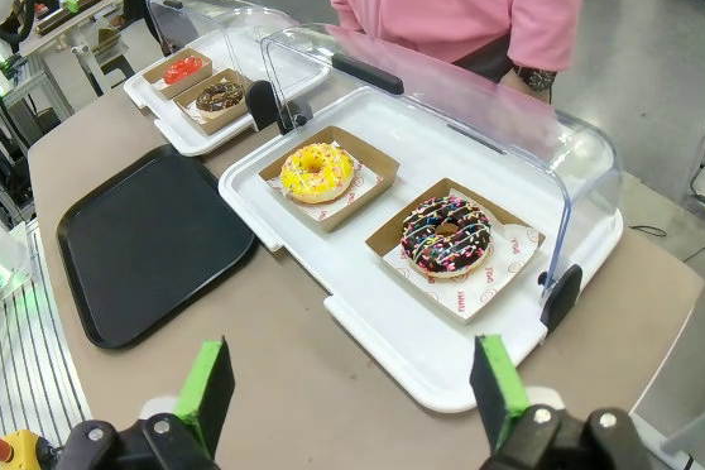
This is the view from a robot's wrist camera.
**The donut located at (447,231) width?**
9.0 centimetres

**Which one is more in the foreground, the black tray or the white paper located at (466,292)?**
the white paper

**Give the depth of the donut located at (447,231) relative to the camera.**
44.5 centimetres

**How far would I have to move to get from the black tray located at (154,234) to the donut located at (447,231) in a straight line?**
40.4 centimetres

